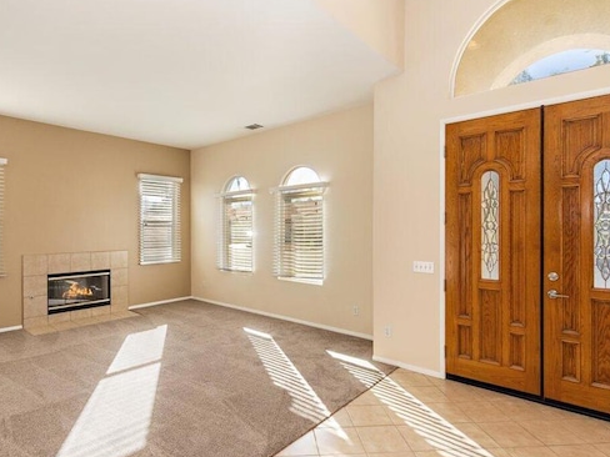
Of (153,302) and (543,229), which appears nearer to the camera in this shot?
(543,229)

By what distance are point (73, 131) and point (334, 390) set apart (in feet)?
17.7

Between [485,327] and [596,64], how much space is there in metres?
2.26

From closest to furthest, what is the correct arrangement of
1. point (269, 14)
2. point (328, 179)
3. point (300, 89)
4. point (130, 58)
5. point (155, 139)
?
point (269, 14) → point (130, 58) → point (300, 89) → point (328, 179) → point (155, 139)

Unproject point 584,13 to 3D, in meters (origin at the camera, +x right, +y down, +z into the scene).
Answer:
(2.16, -1.68, 2.96)

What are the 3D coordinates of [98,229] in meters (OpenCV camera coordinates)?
(-3.42, 0.01, 5.80)

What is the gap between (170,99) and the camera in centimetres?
435

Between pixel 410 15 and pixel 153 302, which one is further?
pixel 153 302

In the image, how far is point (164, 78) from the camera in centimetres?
374

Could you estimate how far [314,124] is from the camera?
5319 millimetres

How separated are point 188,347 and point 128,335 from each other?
1064mm

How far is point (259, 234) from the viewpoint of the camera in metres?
6.05

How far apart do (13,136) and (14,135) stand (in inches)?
1.0

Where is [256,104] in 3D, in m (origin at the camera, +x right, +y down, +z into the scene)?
(-0.63, -1.60, 4.63)

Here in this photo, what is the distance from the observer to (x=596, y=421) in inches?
111

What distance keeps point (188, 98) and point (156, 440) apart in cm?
360

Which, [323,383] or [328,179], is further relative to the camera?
[328,179]

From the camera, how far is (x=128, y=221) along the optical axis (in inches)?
244

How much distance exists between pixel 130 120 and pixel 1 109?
1.56 m

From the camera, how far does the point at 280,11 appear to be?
266 centimetres

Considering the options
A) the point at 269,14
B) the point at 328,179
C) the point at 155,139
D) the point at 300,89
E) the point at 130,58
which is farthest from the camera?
the point at 155,139

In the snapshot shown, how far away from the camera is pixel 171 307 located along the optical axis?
20.8ft

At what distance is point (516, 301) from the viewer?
3.20 m
